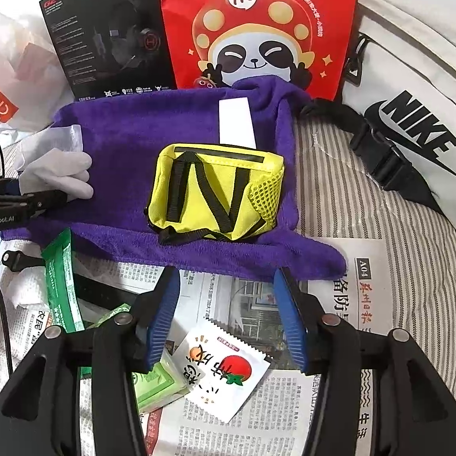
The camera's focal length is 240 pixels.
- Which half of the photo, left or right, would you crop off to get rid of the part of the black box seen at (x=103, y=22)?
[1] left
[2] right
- [1]
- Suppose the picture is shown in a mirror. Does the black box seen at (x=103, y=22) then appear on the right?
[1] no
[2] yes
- [2]
